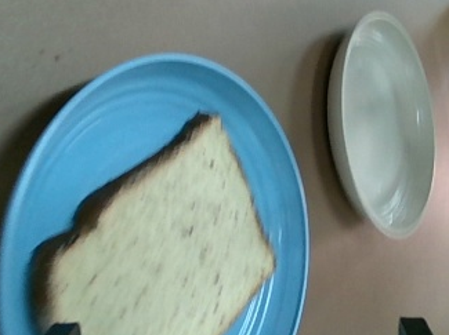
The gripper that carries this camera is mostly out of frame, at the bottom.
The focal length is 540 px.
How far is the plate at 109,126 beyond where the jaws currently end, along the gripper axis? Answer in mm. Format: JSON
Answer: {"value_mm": 95}
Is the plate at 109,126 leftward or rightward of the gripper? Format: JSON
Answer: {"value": "left"}
